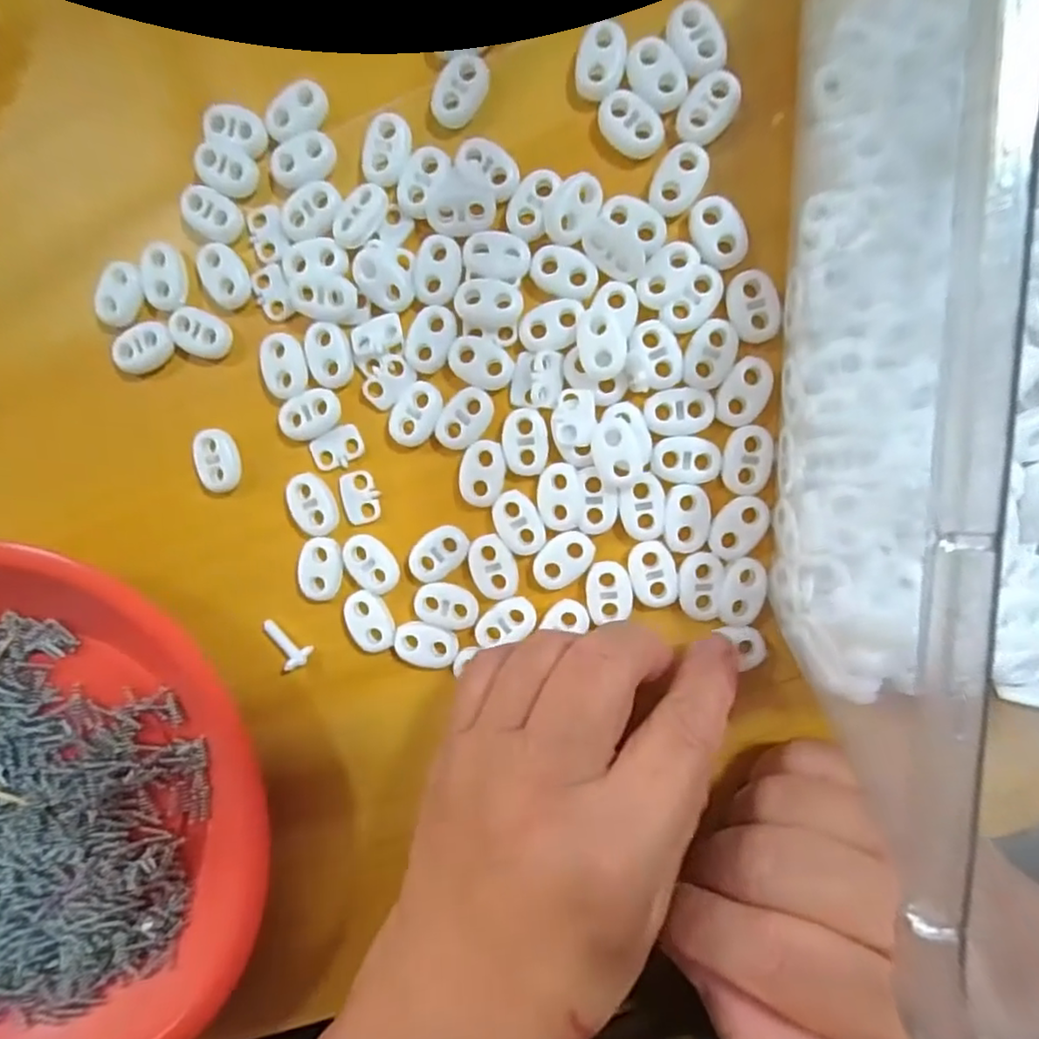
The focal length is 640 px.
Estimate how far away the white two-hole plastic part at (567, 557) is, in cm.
21.5
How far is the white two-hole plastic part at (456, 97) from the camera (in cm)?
20.8
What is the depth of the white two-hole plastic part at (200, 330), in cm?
22.3
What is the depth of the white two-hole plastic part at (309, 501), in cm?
22.4
